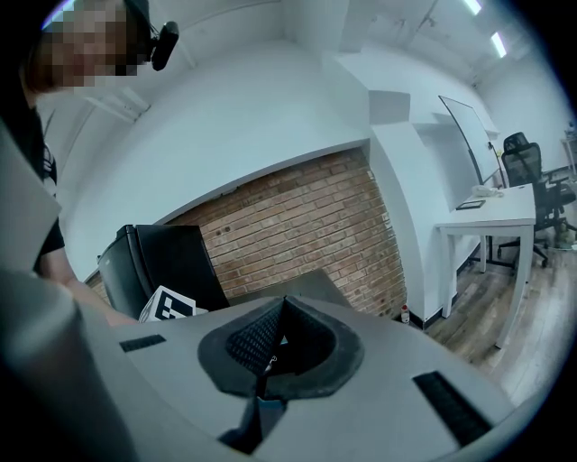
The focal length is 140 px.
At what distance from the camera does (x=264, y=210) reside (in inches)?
33.44

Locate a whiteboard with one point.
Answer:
(467, 134)

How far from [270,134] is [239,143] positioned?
191mm

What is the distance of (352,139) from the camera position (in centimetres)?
70.7

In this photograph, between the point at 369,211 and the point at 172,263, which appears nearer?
the point at 172,263

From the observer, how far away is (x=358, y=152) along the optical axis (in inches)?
33.07

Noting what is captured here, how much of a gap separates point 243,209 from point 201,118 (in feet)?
2.525

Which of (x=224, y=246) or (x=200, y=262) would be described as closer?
(x=200, y=262)

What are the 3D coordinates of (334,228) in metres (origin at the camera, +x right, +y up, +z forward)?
(0.297, -0.004, 0.836)

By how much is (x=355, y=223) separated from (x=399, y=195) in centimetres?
32.5

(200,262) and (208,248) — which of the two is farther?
(208,248)

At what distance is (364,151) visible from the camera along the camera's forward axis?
0.812 meters

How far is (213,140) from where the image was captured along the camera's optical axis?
28.54 inches

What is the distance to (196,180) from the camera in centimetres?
72.3

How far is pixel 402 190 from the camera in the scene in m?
0.637

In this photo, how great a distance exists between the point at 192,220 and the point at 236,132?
0.670 meters

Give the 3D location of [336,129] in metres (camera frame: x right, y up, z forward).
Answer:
(0.301, 0.610, 0.710)

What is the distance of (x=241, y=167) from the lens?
0.718m
